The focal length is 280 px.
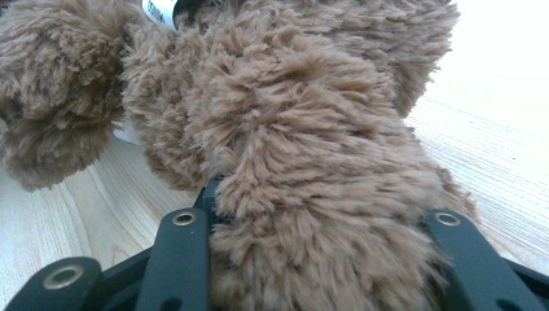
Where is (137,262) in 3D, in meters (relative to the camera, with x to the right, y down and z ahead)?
(-0.032, 0.025, 0.065)

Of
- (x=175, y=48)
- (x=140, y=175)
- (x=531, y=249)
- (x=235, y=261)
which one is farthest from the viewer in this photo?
(x=140, y=175)

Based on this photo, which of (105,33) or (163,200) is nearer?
(105,33)

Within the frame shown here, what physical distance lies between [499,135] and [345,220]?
0.158m

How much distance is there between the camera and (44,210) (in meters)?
0.209

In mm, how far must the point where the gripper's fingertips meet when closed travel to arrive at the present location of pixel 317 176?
42

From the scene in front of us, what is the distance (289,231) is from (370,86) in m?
0.044

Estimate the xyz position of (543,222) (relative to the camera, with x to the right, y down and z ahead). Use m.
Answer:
(0.124, 0.031, 0.129)

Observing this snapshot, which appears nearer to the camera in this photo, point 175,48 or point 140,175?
point 175,48

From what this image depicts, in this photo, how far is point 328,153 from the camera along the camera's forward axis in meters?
0.071

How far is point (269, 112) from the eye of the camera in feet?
0.247

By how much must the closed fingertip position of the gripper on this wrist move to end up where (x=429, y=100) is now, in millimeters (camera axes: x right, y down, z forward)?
(102, -46, 87)

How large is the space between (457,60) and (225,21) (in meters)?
0.217

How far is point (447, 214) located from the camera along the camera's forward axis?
74mm

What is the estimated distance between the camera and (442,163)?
0.162m

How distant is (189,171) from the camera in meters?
0.094

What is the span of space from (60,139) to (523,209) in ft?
0.686

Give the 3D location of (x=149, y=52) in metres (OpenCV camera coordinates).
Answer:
(-0.042, -0.035, 0.095)

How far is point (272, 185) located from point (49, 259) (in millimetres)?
184

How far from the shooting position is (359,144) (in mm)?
72

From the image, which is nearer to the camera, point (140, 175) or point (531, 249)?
point (531, 249)

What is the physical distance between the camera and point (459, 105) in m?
0.190

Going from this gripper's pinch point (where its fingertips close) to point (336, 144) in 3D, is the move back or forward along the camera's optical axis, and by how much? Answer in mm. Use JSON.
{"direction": "back", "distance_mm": 40}

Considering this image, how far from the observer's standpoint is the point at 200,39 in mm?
87

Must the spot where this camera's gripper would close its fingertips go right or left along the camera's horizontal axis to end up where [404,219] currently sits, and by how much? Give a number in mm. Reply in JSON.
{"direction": "right", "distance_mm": 22}

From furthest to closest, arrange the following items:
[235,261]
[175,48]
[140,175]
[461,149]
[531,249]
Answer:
[140,175] > [461,149] > [531,249] > [175,48] > [235,261]
